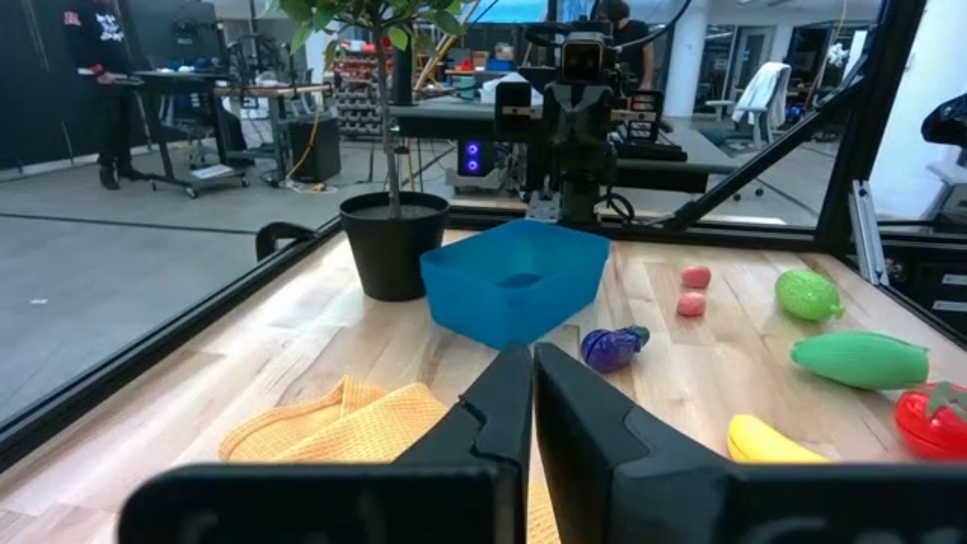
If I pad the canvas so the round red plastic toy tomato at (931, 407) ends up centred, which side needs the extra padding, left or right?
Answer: right
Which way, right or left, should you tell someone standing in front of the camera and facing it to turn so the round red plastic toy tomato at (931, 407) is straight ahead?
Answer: left
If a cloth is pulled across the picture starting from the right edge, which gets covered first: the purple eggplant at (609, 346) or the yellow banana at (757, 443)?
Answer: the yellow banana
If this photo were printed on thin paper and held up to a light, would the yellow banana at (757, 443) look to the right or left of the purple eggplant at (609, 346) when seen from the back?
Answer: left
